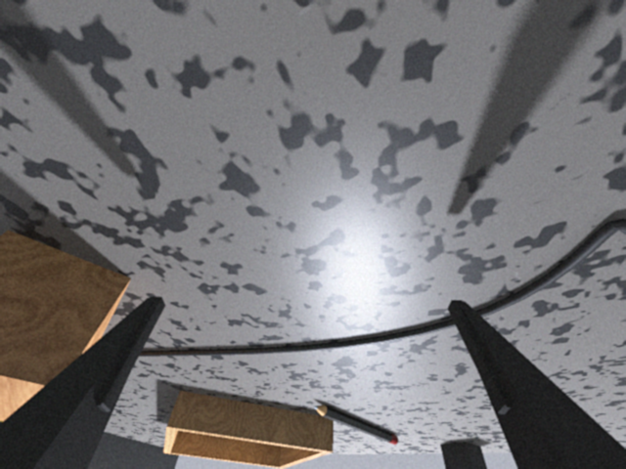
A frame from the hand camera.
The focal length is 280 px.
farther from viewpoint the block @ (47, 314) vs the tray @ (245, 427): the tray
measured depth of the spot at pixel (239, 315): 5.9 in
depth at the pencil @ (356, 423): 10.5 in
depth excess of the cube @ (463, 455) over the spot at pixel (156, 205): 8.3 in
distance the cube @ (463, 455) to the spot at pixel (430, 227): 13.7 in
